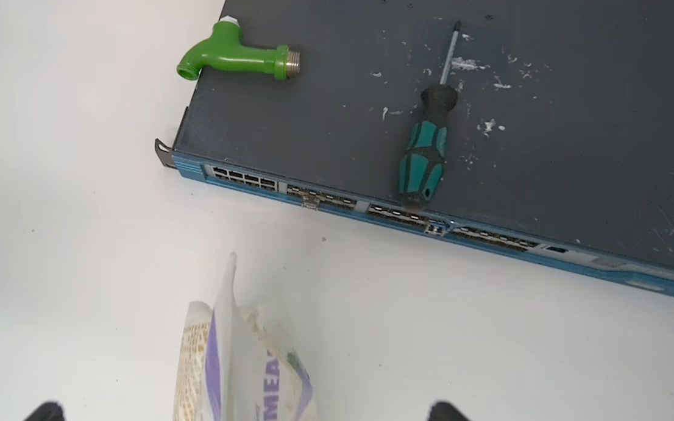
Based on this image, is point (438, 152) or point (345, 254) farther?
point (345, 254)

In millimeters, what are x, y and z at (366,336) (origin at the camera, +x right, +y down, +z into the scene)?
(19, 92, 344)

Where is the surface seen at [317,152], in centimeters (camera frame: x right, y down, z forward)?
(-1.9, -4.5, 33.9)

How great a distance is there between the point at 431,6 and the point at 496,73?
0.084 m

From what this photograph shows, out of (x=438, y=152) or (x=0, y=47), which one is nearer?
(x=438, y=152)

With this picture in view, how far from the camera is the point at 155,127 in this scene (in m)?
0.375

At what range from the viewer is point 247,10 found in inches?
14.79

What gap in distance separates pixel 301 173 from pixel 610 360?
0.263 meters

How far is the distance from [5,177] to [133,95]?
0.146 metres

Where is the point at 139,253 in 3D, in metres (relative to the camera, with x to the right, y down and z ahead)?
(-0.174, 0.036, 0.335)

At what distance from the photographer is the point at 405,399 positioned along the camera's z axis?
334 millimetres

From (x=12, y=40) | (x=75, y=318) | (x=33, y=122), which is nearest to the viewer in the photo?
(x=75, y=318)

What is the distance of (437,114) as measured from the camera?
1.101ft

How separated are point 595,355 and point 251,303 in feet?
0.855

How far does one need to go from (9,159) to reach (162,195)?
164 mm

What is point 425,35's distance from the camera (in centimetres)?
38.9

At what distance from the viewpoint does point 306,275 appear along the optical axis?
35.2cm

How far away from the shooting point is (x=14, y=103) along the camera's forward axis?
0.362m

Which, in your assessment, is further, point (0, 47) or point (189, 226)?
point (0, 47)

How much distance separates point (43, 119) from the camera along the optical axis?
0.360 meters

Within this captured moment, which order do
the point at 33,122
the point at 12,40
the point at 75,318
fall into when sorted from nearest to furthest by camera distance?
1. the point at 75,318
2. the point at 33,122
3. the point at 12,40

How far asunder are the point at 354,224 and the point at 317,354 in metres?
0.107

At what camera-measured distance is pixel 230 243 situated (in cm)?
35.0
